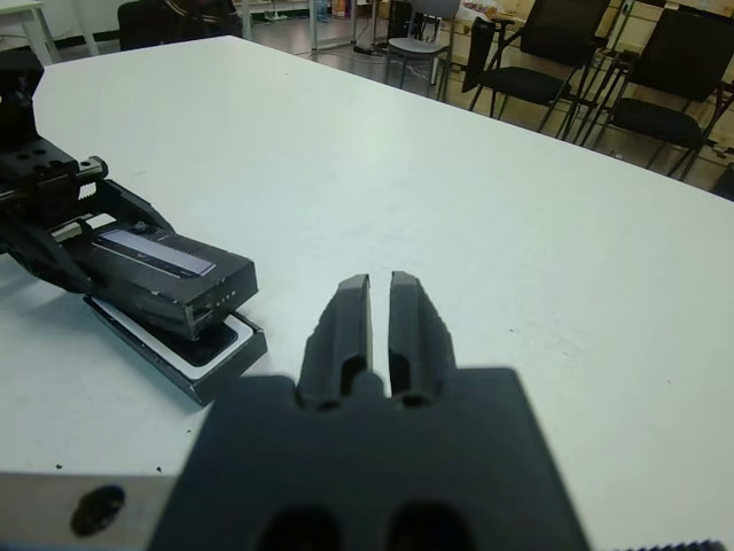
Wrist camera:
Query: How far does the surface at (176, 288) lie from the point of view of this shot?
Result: 18.5 centimetres
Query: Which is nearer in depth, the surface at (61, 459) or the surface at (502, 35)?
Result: the surface at (61, 459)
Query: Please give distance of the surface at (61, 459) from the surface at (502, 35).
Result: 267.6 centimetres
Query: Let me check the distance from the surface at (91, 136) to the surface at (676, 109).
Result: 263.1 centimetres
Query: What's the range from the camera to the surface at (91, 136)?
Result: 40.4 centimetres
